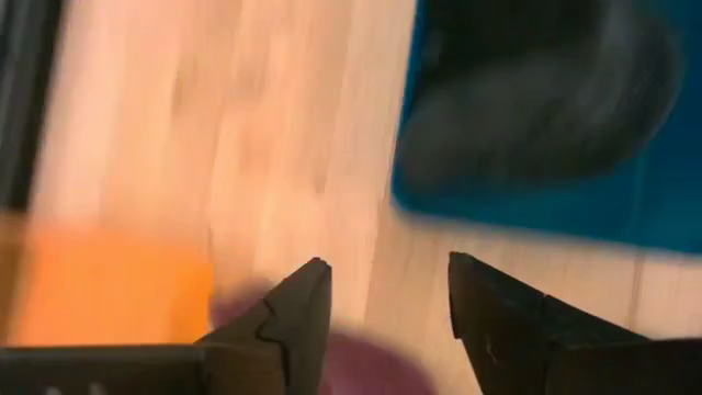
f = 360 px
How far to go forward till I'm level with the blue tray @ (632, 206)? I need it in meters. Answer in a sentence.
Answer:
Along where the gripper points, the separation between its tips and the blue tray @ (632, 206) is 0.138 meters.
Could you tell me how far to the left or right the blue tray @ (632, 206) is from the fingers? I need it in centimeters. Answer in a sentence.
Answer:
Lining my fingers up with the blue tray @ (632, 206) takes a sideways move of 18.8 centimeters to the right.
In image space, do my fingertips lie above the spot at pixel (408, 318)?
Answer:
Yes.
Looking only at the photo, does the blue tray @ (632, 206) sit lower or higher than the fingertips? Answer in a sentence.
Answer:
The blue tray @ (632, 206) is higher in the photo.
